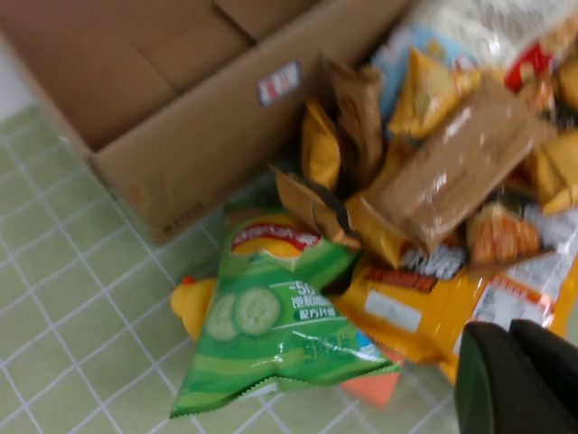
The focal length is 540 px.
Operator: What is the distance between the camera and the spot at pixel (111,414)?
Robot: 0.417m
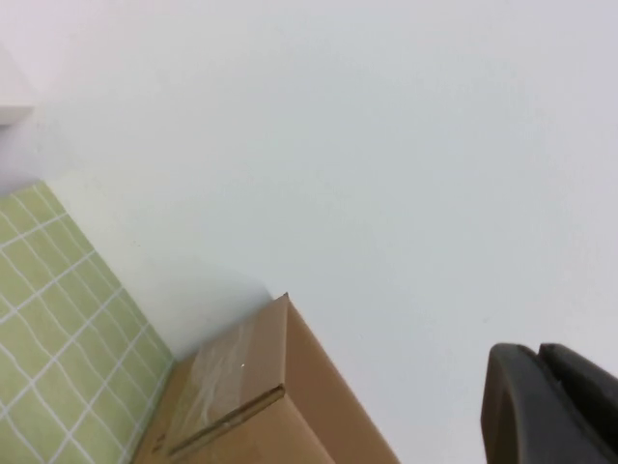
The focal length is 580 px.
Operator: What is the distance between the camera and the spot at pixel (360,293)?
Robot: 0.626m
